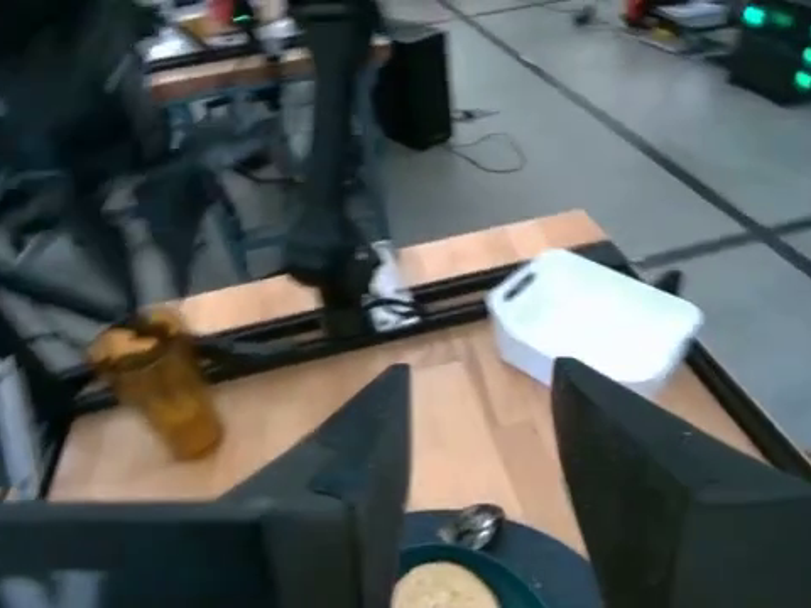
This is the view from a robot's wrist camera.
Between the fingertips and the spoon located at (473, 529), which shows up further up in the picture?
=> In the picture, the fingertips appear further up.
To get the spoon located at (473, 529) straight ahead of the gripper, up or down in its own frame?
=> The gripper should go down.
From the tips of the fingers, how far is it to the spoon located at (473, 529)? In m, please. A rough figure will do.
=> Something like 0.42 metres.
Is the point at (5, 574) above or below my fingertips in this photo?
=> The point at (5, 574) appears below the fingertips in the photo.
